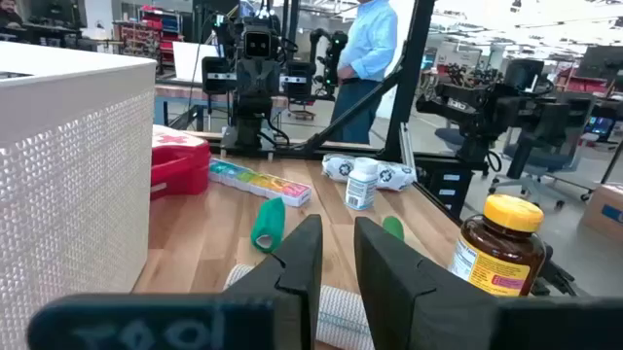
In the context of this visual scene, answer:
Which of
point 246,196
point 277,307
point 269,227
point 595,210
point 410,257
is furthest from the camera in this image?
point 595,210

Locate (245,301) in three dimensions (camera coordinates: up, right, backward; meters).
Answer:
(-0.014, -0.008, -0.035)

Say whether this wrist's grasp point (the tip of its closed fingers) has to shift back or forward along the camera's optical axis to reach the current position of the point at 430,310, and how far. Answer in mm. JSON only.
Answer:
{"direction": "back", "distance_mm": 56}

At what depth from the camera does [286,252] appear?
0.249 ft

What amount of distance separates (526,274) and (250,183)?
414 millimetres

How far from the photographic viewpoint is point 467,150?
2.979 ft

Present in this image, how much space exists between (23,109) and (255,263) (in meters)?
0.279

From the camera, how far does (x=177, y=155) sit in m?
0.515

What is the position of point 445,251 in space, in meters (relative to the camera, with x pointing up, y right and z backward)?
(-0.105, 0.189, -0.451)

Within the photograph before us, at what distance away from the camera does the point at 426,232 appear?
50.2cm

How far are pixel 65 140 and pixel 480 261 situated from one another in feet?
1.074

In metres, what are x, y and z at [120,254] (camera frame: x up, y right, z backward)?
(-0.072, -0.182, -0.294)

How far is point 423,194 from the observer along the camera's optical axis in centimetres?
65.1

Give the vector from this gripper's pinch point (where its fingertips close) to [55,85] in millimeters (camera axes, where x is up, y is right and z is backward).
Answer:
(67, -143, -52)

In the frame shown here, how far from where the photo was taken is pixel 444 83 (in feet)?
3.145

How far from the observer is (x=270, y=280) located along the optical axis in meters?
0.063

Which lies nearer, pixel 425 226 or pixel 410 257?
pixel 410 257

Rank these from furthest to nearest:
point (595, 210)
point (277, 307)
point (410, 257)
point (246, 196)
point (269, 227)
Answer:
point (595, 210) → point (246, 196) → point (269, 227) → point (410, 257) → point (277, 307)

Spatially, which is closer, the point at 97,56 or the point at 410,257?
the point at 410,257

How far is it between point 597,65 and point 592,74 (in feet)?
0.300

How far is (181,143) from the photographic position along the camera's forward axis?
524 mm

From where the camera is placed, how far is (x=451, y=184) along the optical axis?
0.925 meters

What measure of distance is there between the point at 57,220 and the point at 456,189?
94.9 cm

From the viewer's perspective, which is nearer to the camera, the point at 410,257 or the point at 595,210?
the point at 410,257

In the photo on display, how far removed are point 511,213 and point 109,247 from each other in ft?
1.142

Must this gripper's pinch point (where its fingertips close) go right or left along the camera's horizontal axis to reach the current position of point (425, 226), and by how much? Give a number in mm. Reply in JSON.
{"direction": "right", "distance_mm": 177}

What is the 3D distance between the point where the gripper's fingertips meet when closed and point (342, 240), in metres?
0.355
